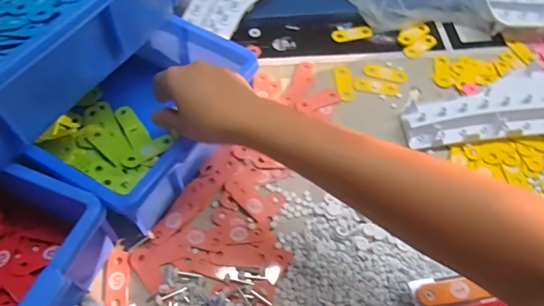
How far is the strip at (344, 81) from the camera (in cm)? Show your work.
Endpoints: (341, 65), (346, 101)
Real size ≈ 5.3 cm
Apparent size = √((346 − 341)² + (101 − 65)²) = 36 px
Focal length ≈ 420 px
Distance = focal length × real size ÷ apparent size = 420 × 5.3 ÷ 36 = 61.8 cm
